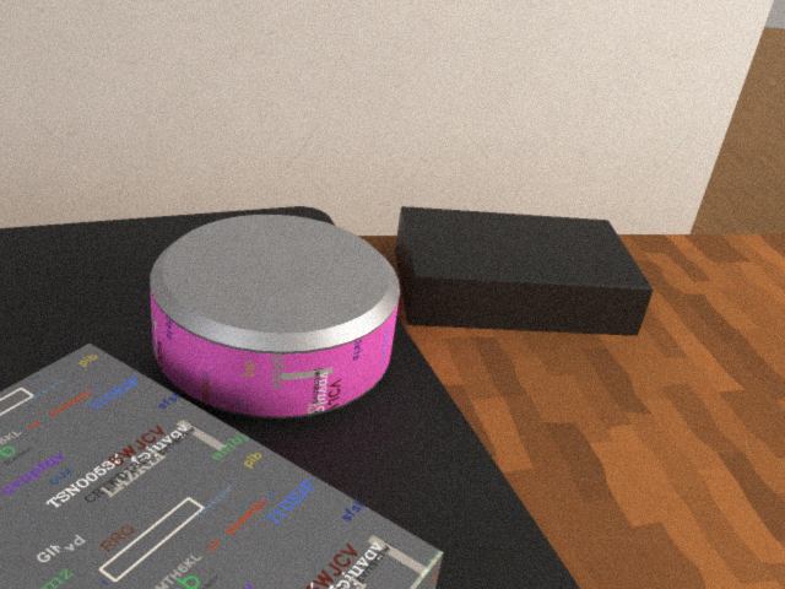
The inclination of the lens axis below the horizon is 33 degrees.
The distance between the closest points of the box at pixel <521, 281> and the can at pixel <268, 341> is 0.5 inches.
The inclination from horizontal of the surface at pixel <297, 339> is 44 degrees.
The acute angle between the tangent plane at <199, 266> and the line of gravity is 90 degrees.
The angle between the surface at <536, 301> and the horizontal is 90 degrees.
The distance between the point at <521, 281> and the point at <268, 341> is 4.5 inches.
